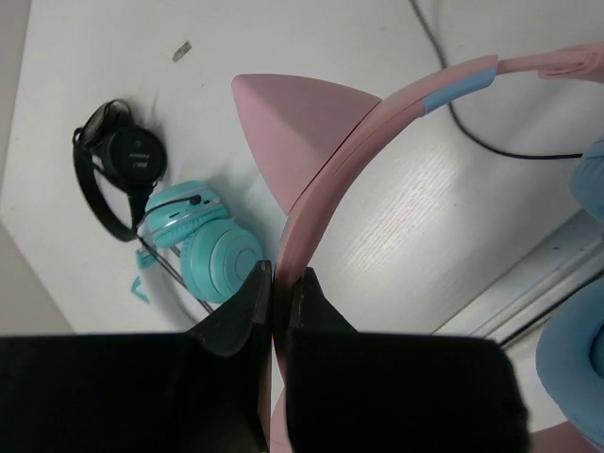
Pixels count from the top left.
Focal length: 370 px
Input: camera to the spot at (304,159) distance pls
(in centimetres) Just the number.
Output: 11.9
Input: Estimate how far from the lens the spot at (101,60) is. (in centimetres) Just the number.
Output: 48.1
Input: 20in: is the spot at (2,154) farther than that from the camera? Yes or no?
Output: yes
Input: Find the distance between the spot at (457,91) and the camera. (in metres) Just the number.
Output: 0.112
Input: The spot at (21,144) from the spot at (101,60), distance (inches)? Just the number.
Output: 11.1
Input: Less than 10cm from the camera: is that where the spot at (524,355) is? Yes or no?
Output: no
